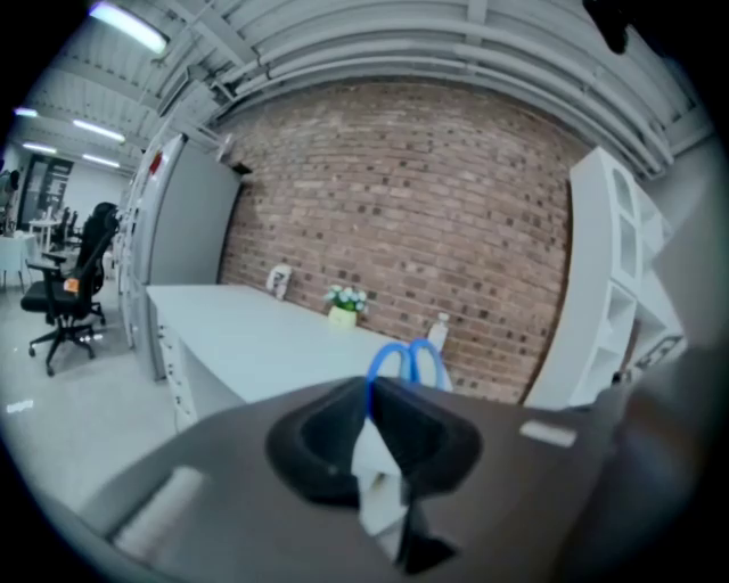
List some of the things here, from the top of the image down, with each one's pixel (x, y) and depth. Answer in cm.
potted flower plant: [347, 302]; 72.6 cm
white bottle: [437, 334]; 66.3 cm

